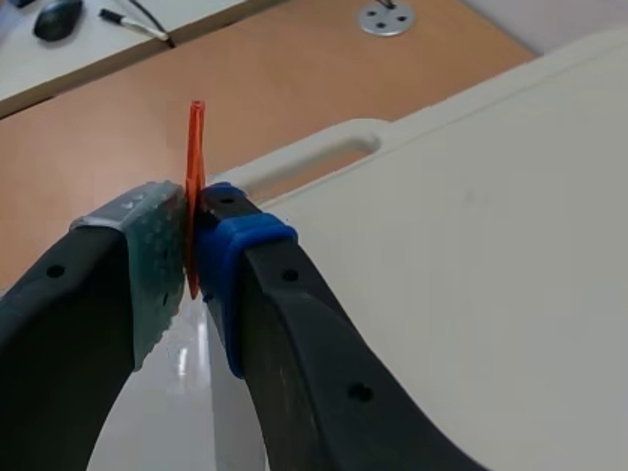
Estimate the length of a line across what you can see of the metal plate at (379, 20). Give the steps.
Actual size ≈ 7.2 cm
Edge pixels: (358, 21), (414, 18)
Size in the image = sqrt((414 - 358)^2 + (21 - 18)^2) = 56 px
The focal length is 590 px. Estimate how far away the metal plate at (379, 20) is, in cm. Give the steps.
Depth = focal length * actual size / size in the image = 590 * 7.2 / 56 = 75.9 cm
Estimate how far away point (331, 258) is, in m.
0.31
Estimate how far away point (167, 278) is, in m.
0.12
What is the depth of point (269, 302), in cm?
8.4
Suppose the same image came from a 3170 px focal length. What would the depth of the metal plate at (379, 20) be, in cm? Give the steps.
Depth = focal length * actual size / size in the image = 3170 * 7.2 / 56 = 407.6 cm
